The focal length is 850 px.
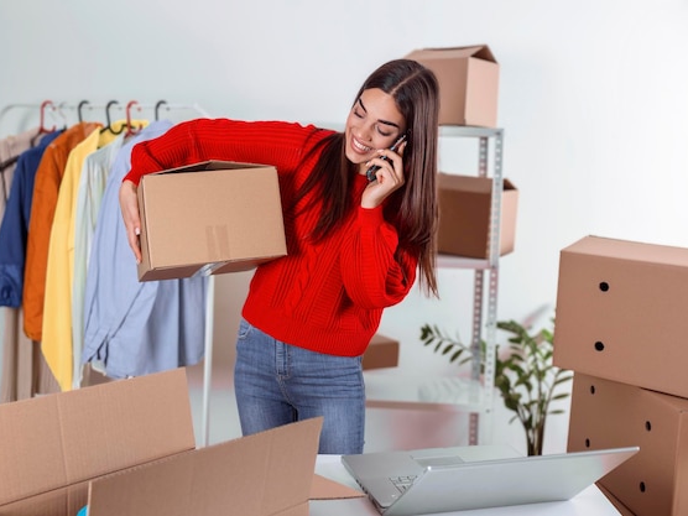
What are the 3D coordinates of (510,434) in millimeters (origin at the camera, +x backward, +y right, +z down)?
(-3200, 623, 663)

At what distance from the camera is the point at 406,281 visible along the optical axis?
1660mm

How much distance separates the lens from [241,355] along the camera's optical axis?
1.71 m

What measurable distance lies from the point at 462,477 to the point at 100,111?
2.20 meters

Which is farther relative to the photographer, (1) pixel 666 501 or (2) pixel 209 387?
(2) pixel 209 387

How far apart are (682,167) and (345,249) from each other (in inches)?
75.1

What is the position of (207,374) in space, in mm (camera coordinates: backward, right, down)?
(-2611, -420, 357)

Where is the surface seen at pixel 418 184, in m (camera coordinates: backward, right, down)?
(-1.62, 0.14, -0.14)

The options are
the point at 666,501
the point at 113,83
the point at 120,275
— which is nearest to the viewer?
the point at 666,501

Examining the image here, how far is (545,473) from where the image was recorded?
1199mm

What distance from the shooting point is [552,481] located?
1.24m

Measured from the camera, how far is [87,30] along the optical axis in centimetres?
292

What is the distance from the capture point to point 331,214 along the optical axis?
1.62 meters

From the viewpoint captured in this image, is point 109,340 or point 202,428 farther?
point 202,428

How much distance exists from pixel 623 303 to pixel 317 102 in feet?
5.53

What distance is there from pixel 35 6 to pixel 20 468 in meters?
2.33

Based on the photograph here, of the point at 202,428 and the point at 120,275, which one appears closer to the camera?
the point at 120,275

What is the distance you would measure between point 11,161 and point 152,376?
176 cm

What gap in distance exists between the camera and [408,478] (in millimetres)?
1337

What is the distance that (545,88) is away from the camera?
119 inches

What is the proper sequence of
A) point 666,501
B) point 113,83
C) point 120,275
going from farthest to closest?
1. point 113,83
2. point 120,275
3. point 666,501

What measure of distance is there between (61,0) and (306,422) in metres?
2.36

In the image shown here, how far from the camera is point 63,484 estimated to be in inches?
38.9
